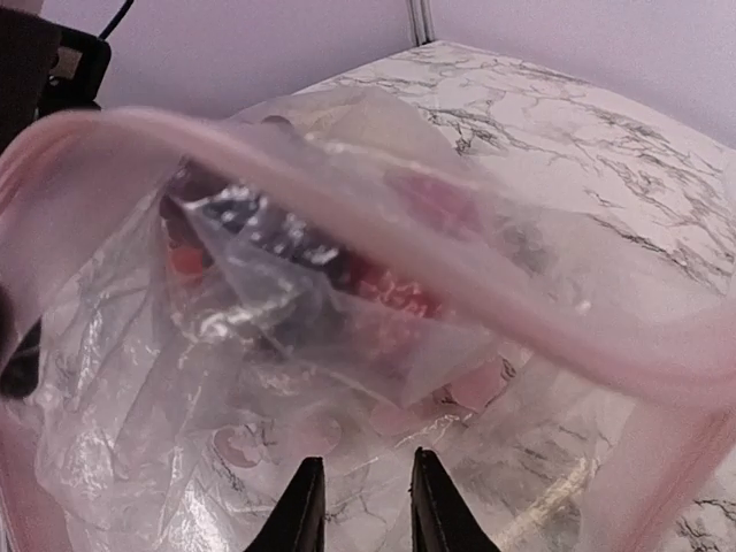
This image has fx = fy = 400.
<question>Tell me which of pixel (x=546, y=472) and pixel (x=650, y=156) is more distant from the lens.</question>
<answer>pixel (x=650, y=156)</answer>
<question>How far is pixel (x=245, y=461) from me, looking through this camera in cm? Round it. Just the number.</question>
<answer>19</answer>
<question>Which is at less depth: pixel (x=682, y=392) or pixel (x=71, y=104)?</question>
<answer>pixel (x=71, y=104)</answer>
<question>Which sits in front relative to the camera, pixel (x=606, y=289) or pixel (x=590, y=510)?</question>
<answer>pixel (x=590, y=510)</answer>
